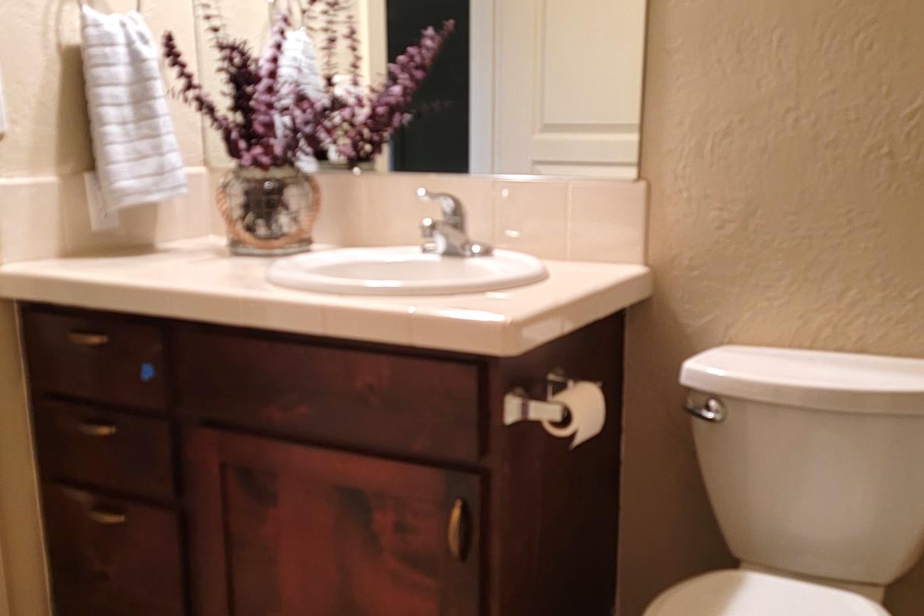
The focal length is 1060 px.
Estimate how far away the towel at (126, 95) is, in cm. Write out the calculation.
Endpoints: (87, 5), (126, 209)
Actual size ≈ 40.6 cm
Apparent size = √((126 - 87)² + (209 - 5)²) = 208 px
Depth = focal length × actual size / apparent size = 1060 × 40.6 / 208 = 206.9 cm
